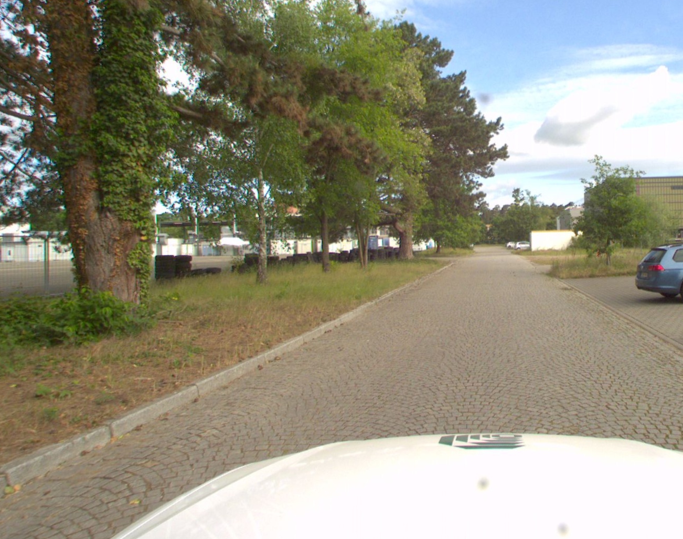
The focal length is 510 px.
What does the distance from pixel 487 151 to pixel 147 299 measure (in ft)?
85.5

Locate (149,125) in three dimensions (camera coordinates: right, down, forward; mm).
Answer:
(-2657, -2111, 8354)

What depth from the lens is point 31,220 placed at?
47.1ft

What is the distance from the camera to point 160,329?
341 inches

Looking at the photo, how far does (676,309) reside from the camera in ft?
33.0

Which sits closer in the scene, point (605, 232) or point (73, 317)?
point (73, 317)

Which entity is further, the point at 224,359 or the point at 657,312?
the point at 657,312

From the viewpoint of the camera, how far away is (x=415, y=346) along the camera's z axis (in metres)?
7.76

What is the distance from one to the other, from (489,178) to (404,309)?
26.9 meters

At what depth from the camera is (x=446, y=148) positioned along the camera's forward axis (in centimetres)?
2808

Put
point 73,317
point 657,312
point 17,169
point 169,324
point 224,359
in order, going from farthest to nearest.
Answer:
1. point 17,169
2. point 657,312
3. point 169,324
4. point 73,317
5. point 224,359

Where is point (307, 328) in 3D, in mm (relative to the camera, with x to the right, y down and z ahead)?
(-491, 1036, 9697)

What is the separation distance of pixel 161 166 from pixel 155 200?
0.60 metres

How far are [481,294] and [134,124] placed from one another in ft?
33.6

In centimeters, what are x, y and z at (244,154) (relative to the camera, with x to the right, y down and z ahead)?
(-308, -395, 1892)

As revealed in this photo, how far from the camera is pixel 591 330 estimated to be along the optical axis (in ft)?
27.3

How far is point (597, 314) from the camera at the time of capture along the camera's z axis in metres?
10.1

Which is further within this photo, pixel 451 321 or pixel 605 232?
pixel 605 232

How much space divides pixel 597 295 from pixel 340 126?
8822mm

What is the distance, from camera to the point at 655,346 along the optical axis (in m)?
6.88

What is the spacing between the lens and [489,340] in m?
7.77

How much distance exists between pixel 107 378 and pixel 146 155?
3.63 m

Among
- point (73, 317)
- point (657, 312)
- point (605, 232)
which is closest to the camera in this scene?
point (73, 317)
